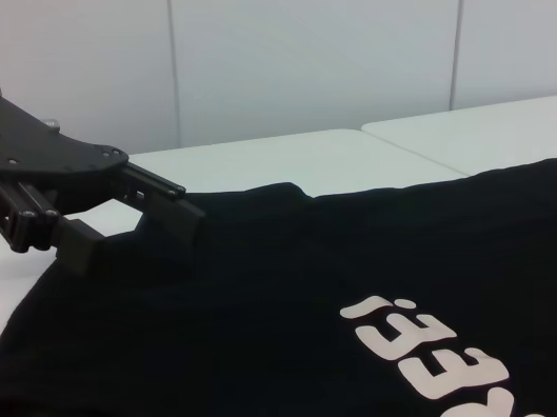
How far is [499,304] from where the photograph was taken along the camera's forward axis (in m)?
0.40

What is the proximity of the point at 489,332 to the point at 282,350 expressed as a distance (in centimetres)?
12.1

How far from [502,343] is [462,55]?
0.65m

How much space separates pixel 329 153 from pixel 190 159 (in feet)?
0.52

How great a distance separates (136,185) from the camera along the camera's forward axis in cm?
37.3

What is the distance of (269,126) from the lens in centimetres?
86.0

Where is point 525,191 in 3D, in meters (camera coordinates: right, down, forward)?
(0.231, -0.016, 0.596)

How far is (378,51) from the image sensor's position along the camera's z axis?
0.87 metres

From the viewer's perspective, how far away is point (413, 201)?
22.40 inches

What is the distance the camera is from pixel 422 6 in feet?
2.86

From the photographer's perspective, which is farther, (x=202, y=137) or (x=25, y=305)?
(x=202, y=137)

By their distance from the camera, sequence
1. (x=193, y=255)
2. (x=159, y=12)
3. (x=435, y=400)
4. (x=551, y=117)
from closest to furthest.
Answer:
1. (x=435, y=400)
2. (x=193, y=255)
3. (x=159, y=12)
4. (x=551, y=117)

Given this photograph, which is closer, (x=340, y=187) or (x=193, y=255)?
(x=193, y=255)

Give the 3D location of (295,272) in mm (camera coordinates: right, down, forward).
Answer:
(12, 44, 443)

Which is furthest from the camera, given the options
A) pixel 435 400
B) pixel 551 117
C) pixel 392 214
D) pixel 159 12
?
pixel 551 117

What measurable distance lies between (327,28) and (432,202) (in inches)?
14.24

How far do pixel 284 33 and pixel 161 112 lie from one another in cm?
18.8

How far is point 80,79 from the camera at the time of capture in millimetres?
755

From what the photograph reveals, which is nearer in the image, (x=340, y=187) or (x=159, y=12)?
(x=340, y=187)

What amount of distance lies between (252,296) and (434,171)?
323mm

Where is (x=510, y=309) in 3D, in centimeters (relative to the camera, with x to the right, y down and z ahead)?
(14.4, 6.2, 39.8)

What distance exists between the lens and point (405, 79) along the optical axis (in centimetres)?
90.5

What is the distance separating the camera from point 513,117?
876mm
